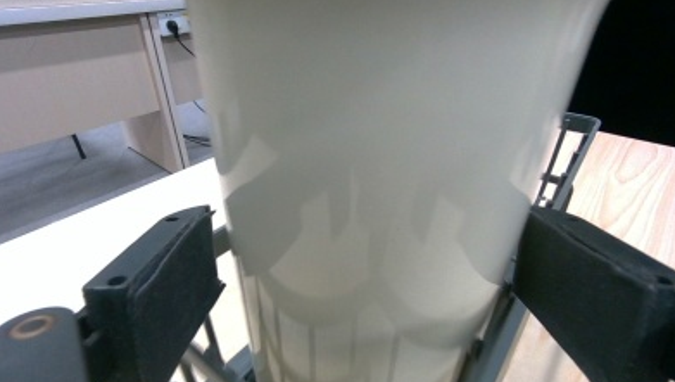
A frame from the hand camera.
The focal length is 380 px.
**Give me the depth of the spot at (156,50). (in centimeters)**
143.3 centimeters

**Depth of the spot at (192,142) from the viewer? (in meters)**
2.025 meters

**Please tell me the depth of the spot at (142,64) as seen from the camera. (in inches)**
56.1 inches

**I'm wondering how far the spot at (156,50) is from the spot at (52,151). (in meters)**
1.093 meters

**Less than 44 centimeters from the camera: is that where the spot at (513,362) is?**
yes

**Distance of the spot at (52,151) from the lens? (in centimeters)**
202.4 centimeters

